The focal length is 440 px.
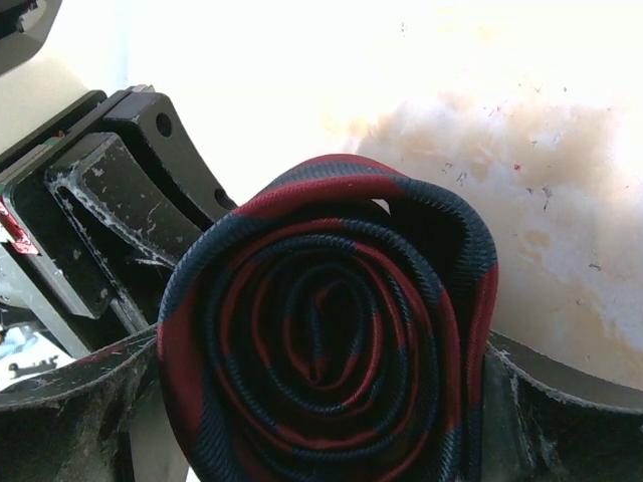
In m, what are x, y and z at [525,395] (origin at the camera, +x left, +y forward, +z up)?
(-0.036, 0.074, -0.027)

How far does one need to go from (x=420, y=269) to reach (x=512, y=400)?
31 millimetres

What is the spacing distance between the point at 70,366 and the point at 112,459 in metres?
0.021

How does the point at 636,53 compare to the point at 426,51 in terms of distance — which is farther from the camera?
the point at 426,51

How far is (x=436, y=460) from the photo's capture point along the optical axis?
0.324 feet

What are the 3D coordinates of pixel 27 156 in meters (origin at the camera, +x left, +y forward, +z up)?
(0.080, 0.119, 0.023)

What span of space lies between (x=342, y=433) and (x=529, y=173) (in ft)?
0.272

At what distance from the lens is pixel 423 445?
9.9cm

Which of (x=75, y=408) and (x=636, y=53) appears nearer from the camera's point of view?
(x=75, y=408)

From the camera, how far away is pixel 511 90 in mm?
117

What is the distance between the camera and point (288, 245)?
0.098 m

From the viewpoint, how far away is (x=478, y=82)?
0.126 metres

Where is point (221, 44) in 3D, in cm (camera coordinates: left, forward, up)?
(6.7, 29.2, 13.1)

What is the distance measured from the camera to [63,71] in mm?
134

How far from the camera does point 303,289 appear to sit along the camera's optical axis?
107 mm

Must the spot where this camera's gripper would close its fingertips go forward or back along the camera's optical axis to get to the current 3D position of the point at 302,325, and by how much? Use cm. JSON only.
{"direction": "back", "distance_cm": 4.1}

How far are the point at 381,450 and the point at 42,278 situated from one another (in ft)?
0.355

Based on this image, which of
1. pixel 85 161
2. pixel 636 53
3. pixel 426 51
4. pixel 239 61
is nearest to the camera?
pixel 636 53

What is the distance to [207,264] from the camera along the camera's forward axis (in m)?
0.099

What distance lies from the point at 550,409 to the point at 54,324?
0.478ft

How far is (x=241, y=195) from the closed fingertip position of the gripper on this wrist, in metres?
0.157

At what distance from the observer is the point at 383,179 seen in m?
0.096

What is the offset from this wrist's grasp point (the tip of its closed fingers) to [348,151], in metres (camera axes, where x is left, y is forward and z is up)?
(-0.011, 0.035, 0.059)

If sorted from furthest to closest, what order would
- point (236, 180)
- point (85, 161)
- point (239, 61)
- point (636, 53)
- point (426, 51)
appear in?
1. point (236, 180)
2. point (239, 61)
3. point (426, 51)
4. point (85, 161)
5. point (636, 53)

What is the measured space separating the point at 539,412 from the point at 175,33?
41.1 centimetres

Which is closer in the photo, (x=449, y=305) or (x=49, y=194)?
(x=449, y=305)

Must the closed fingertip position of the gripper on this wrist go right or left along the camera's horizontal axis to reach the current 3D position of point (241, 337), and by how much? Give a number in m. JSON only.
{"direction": "left", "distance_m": 0.019}
